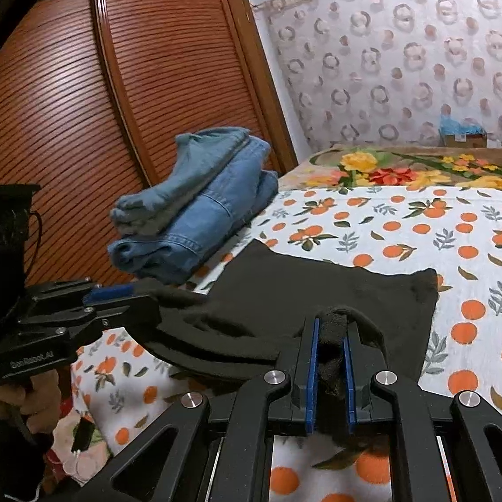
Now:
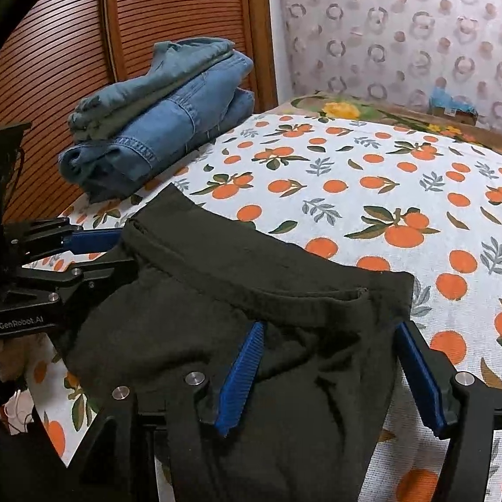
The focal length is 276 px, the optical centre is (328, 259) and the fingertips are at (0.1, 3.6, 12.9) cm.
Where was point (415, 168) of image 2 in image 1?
[428, 229]
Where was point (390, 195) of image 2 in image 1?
[409, 261]
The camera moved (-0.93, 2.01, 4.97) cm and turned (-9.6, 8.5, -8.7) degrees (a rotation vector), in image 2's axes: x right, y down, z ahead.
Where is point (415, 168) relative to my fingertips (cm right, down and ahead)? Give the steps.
Same point in image 1: (428, 229)
Lens distortion: too large to triangulate
Depth ~ 26.2 cm
Right of the camera ~ 8.9 cm
Down from the camera ~ -9.3 cm
From the fingertips = (right, down, depth) - fingertips = (8.9, -9.3, 26.2) - (0.1, 3.6, 12.9) = (8.8, -12.9, 13.3) cm
Would the fingertips close on that exact spot? no
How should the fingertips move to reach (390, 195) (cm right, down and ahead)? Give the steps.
Same point in image 1: (409, 261)
Lens distortion: too large to triangulate
Depth ~ 22.9 cm
Right of the camera ~ 5.3 cm
Down from the camera ~ -5.5 cm
From the fingertips = (right, down, depth) - fingertips = (5.3, -5.5, 22.9) - (0.1, 3.6, 12.9) = (5.2, -9.1, 10.0) cm
Would the fingertips close on that exact spot? no
